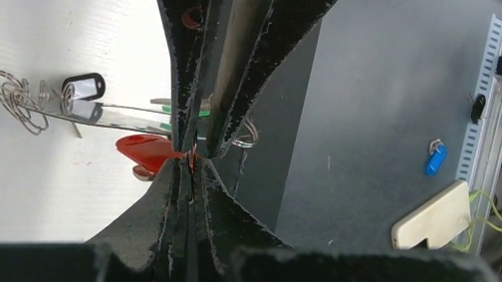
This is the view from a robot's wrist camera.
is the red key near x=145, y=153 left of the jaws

yes

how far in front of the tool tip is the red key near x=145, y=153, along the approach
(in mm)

That'd be 10 millimeters.

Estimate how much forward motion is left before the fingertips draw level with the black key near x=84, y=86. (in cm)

Estimated 16.7 centimeters.

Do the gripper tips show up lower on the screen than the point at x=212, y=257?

No.

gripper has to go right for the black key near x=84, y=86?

no

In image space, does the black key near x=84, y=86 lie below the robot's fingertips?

No.

